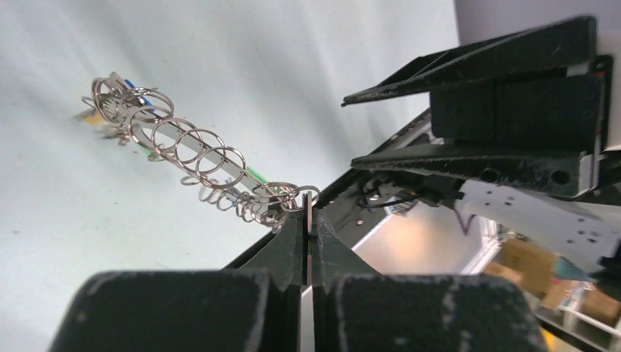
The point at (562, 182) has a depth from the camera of 16.4 centimeters.
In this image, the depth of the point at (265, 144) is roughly 45.9 centimeters.
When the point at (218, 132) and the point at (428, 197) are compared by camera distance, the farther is the point at (428, 197).
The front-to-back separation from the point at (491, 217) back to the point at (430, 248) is 31.5 centimeters.
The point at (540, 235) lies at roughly 43.7 centimeters from the camera.
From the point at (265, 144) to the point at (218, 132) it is 7.2 centimeters.
